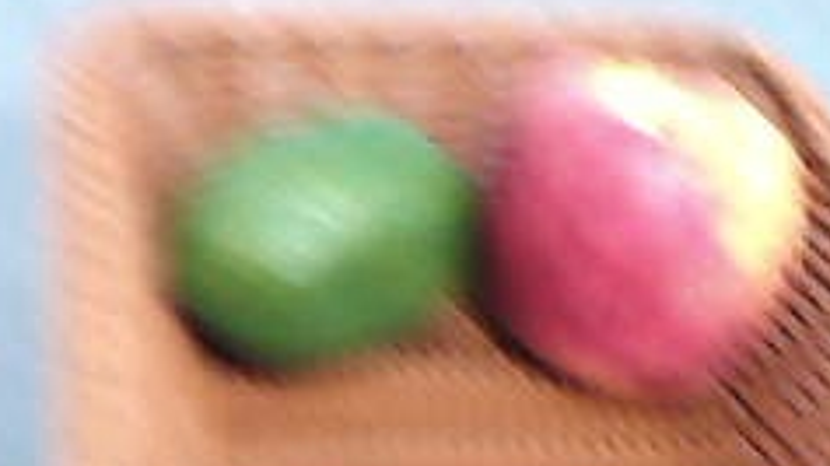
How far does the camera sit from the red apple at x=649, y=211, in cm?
Approx. 34.7 centimetres
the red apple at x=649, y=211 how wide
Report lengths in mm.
Approx. 69 millimetres
